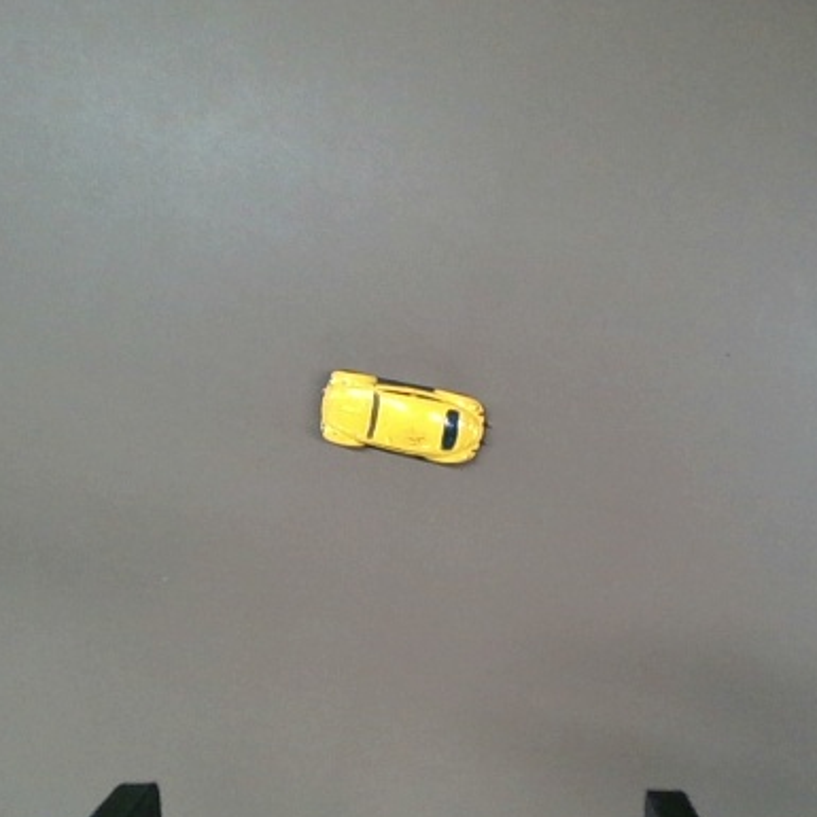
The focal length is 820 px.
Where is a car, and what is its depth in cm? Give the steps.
Position in the image: (402, 421)
Endpoints: (320, 404), (485, 433)
Size in pixels = √((485 − 320)² + (433 − 404)²) = 168 px
Actual size ≈ 10.8 cm
Depth = focal length × actual size / size in pixels = 820 × 10.8 / 168 = 52.7 cm
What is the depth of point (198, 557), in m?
0.576
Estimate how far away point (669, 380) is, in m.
0.541
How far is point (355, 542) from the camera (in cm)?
56.9
